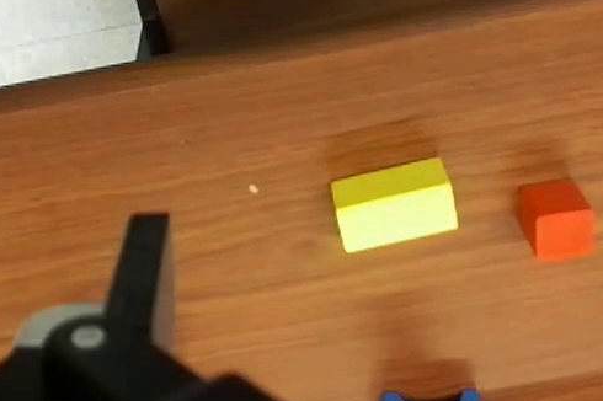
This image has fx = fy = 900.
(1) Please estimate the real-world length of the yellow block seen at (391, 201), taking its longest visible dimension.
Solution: 6 cm.
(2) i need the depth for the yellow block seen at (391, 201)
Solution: 47 cm.
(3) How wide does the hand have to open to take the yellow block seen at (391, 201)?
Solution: 4 cm.
